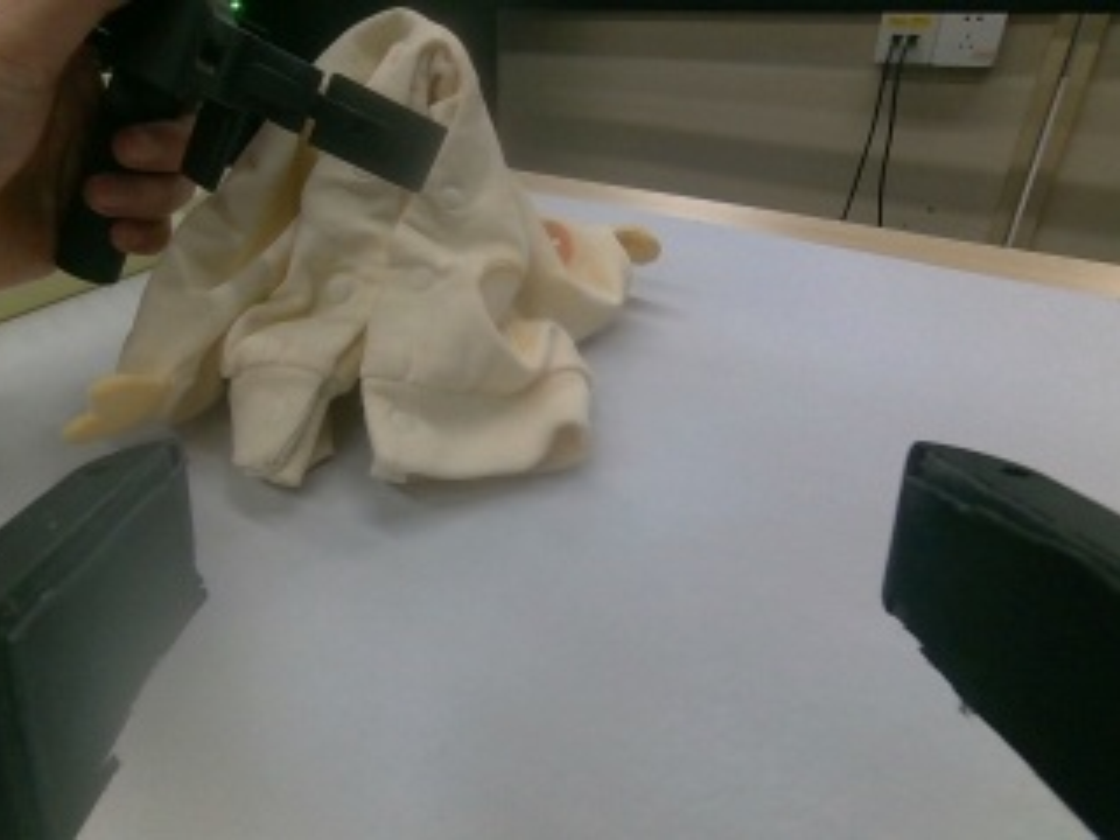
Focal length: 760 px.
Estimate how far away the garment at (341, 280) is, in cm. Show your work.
Real size ≈ 15.1 cm
Opposite edges: (204, 204), (587, 417)
Size in the image = √((587 − 204)² + (417 − 204)²) = 438 px
Distance = focal length × real size / size in the image = 760 × 15.1 / 438 = 26.2 cm
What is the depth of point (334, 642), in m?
0.20
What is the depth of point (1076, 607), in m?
0.06
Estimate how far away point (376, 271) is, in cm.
26.3
